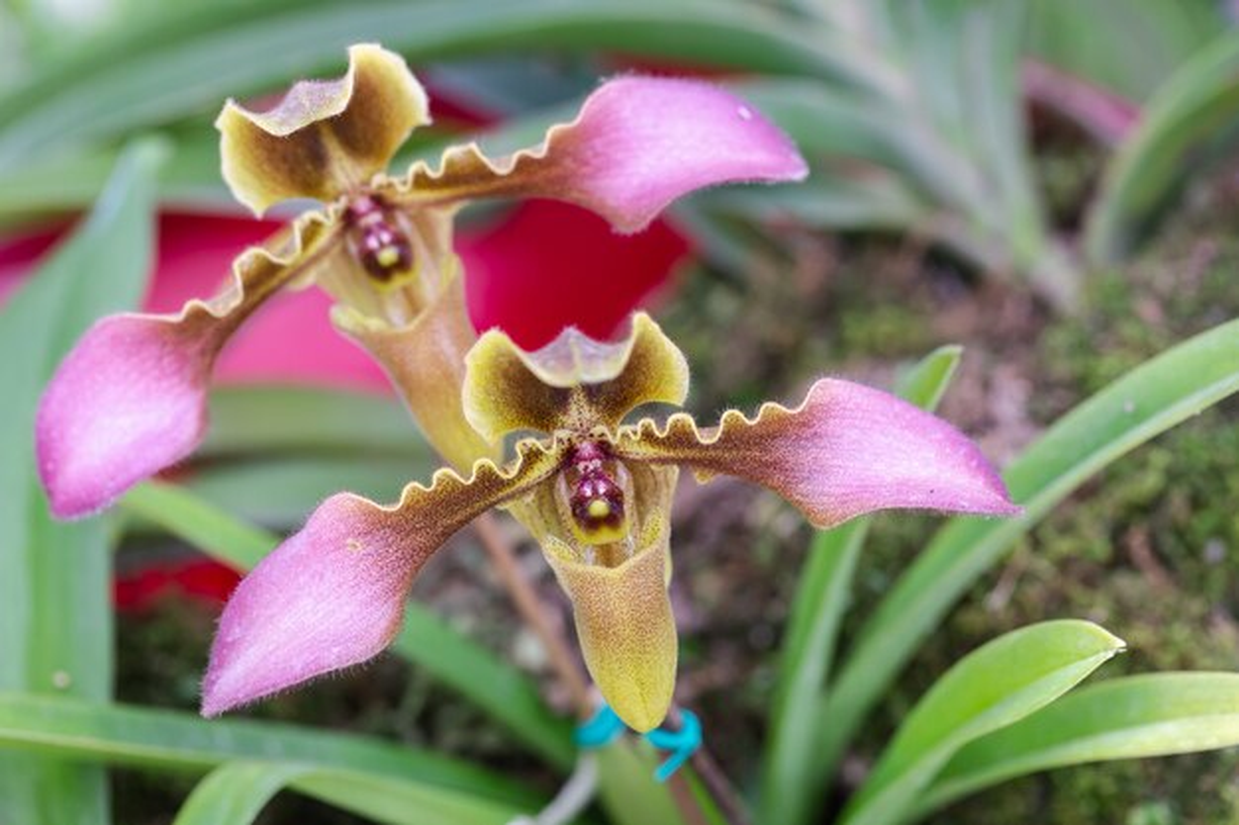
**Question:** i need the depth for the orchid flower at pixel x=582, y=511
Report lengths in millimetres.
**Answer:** 265

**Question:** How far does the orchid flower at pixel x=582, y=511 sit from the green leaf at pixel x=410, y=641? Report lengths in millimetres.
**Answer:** 76

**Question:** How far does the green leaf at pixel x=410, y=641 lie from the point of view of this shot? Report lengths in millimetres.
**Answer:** 333

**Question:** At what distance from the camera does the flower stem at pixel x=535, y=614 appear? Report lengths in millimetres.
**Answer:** 325

